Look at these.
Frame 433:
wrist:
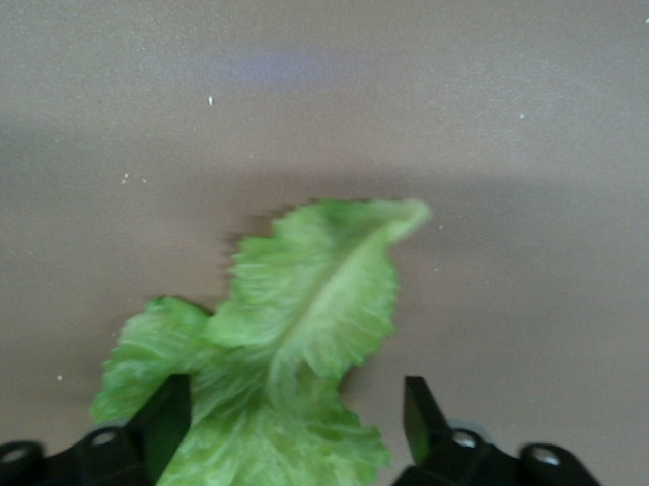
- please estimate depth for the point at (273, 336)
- 14.9 cm
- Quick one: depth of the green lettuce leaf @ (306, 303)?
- 14.8 cm
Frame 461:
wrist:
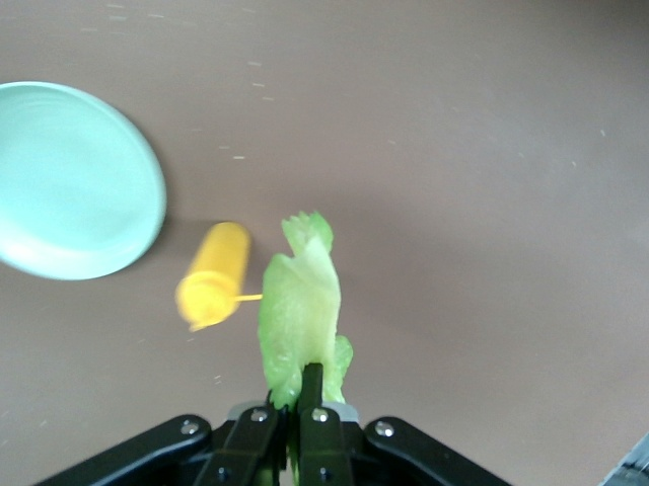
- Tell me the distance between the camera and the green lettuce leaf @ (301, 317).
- 15.9 cm
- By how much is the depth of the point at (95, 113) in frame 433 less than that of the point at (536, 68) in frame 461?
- 29.5 cm
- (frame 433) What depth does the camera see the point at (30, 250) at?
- 13.9 cm
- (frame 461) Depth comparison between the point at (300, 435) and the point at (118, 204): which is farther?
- the point at (118, 204)
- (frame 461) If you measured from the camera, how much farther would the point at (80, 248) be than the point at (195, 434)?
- 32.2 cm
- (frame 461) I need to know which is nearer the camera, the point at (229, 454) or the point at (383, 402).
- the point at (229, 454)
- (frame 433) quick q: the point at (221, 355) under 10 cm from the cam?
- no
